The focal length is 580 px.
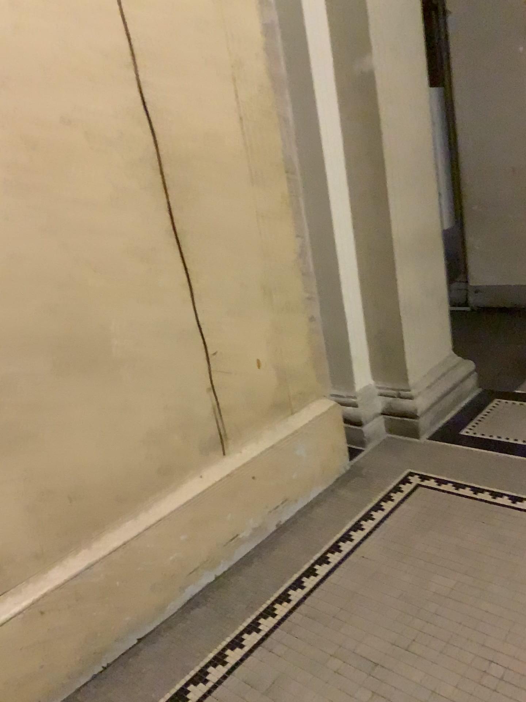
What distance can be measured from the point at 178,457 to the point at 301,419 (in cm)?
65

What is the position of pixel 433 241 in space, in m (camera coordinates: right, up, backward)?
(0.96, 0.57, -3.27)

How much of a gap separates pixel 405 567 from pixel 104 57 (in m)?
1.99

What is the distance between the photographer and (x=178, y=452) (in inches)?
84.5

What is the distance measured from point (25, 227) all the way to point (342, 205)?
1.70 metres

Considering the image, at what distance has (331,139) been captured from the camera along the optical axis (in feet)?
9.28

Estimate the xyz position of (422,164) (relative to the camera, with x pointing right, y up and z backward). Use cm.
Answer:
(85, 95, -310)

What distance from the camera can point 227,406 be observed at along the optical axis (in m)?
2.32

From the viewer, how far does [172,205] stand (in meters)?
2.06

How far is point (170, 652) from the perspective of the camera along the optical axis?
6.21 ft

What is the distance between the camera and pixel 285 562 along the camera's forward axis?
222cm

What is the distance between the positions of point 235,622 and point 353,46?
98.2 inches

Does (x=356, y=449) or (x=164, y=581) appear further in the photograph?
(x=356, y=449)

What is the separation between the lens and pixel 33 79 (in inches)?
65.3

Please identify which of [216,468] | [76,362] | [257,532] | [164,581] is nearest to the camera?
[76,362]

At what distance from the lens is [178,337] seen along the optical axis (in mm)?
2113

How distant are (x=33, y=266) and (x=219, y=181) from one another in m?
0.82

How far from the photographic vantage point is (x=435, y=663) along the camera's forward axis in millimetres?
1670

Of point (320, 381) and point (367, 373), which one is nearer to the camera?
point (320, 381)

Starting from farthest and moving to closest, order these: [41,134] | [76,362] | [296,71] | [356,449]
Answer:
[356,449] > [296,71] > [76,362] > [41,134]

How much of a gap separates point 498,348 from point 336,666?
3086 mm

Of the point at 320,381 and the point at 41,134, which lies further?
the point at 320,381

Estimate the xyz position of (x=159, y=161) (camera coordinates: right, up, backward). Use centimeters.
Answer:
(-35, 62, -200)
